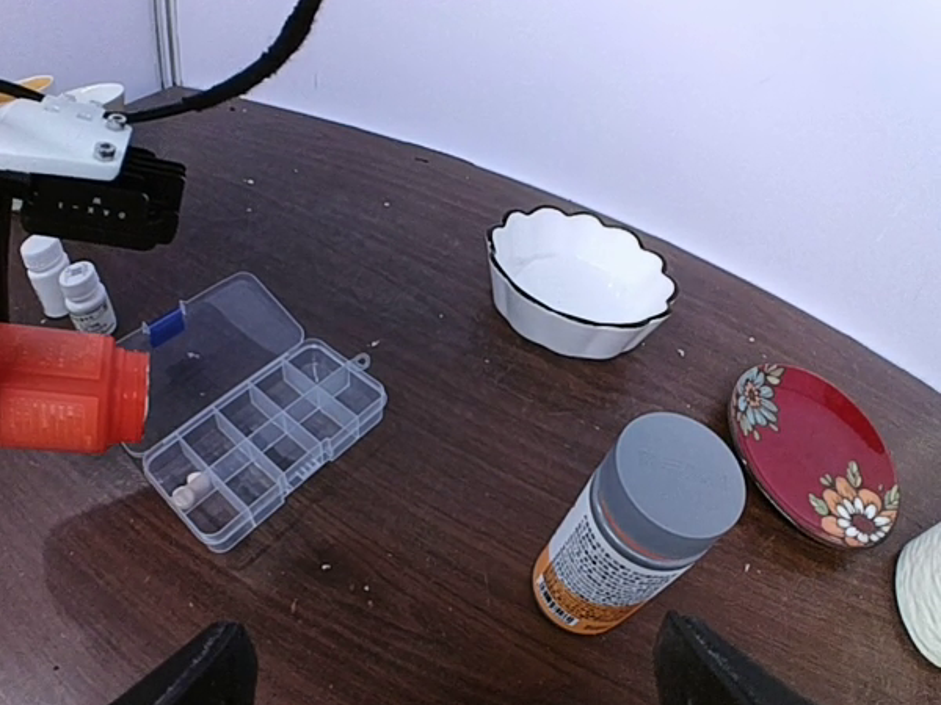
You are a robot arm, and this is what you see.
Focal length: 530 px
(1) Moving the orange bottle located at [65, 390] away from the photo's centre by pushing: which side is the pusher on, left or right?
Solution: right
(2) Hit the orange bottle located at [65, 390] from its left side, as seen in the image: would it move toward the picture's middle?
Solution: yes
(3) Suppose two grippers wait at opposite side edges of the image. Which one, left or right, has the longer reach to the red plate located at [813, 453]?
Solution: left
